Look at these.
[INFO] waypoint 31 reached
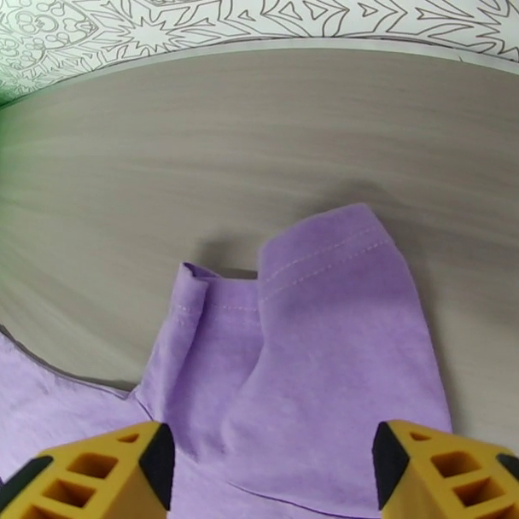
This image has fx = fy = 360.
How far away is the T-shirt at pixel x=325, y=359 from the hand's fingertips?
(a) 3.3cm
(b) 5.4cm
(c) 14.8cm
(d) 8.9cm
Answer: b
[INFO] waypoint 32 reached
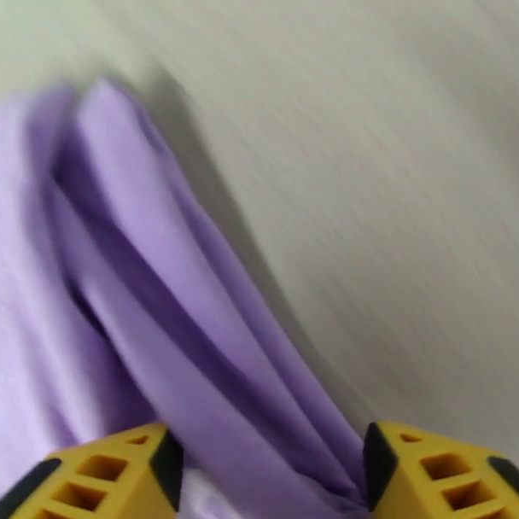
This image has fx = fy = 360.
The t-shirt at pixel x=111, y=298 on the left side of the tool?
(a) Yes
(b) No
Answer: a
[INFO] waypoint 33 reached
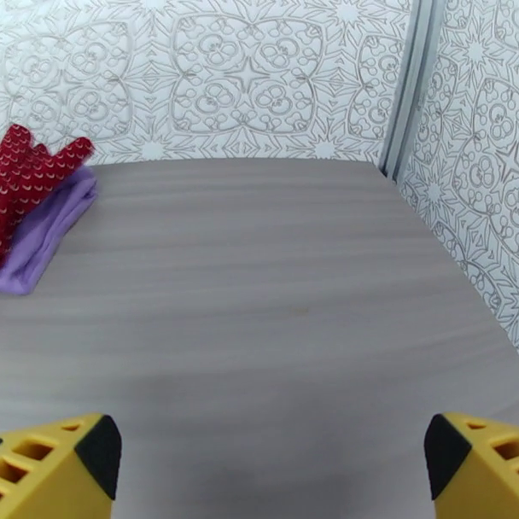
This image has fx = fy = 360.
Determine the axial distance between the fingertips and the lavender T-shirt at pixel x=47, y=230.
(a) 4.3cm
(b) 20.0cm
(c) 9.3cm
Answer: b
